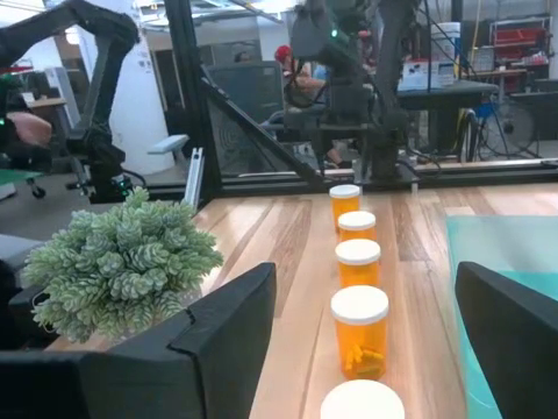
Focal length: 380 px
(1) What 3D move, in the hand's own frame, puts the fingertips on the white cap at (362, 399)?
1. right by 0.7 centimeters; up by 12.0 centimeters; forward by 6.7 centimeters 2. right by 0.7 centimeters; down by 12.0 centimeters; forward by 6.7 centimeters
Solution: 2.
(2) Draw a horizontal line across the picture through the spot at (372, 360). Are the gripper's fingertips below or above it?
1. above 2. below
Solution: 1.
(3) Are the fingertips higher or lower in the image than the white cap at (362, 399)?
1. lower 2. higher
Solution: 2.
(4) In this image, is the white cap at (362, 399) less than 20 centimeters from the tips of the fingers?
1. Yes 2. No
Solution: 1.
